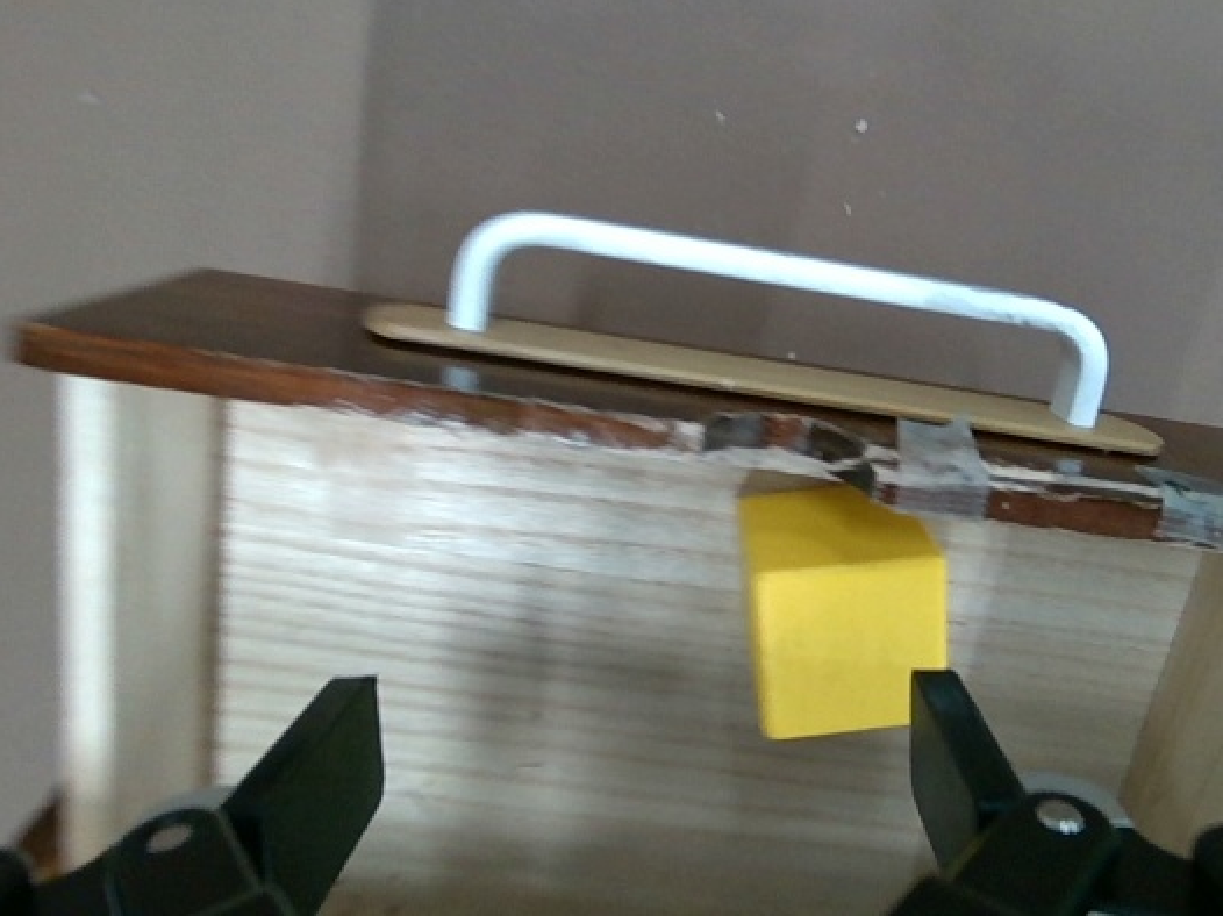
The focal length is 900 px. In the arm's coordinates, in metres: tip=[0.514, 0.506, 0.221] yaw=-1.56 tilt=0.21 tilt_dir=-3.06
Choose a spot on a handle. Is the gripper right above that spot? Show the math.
Handle: pixel (498, 235)
Spot straight below the gripper: (661, 458)
Gap right in the image ~ -0.036 m
Gap up in the image ~ 0.070 m
Image right, in the arm's axes = (cos(yaw), sin(yaw)) = (cos(-1.56), sin(-1.56)) = (0.011, -1.000)
Image up, in the arm's axes = (-sin(yaw), cos(yaw)) = (1.000, 0.011)
Move = gap right * image right + gap up * image up = -0.036 * (0.011, -1.000) + 0.070 * (1.000, 0.011) = (0.070, 0.037) m
New position = tip + move = (0.514, 0.506) + (0.070, 0.037) = (0.584, 0.543) m
Length of the move = sqrt(0.070**2 + 0.037**2) = 0.079 m
Lined up (within 0.02 m)? 0.079 >= 0.02, so no
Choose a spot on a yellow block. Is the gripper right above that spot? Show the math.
Yellow block: pixel (845, 573)
Spot straight below the gripper: (661, 458)
Gap right in the image ~ 0.045 m
Gap up in the image ~ -0.009 m
Image right, in the arm's axes = (cos(yaw), sin(yaw)) = (cos(-1.56), sin(-1.56)) = (0.011, -1.000)
Image up, in the arm's axes = (-sin(yaw), cos(yaw)) = (1.000, 0.011)
Move = gap right * image right + gap up * image up = 0.045 * (0.011, -1.000) + (-0.009) * (1.000, 0.011) = (-0.009, -0.045) m
New position = tip + move = (0.514, 0.506) + (-0.009, -0.045) = (0.505, 0.461) m
Length of the move = sqrt((-0.009)**2 + (-0.045)**2) = 0.046 m
Lined up (within 0.02 m)? 0.046 >= 0.02, so no
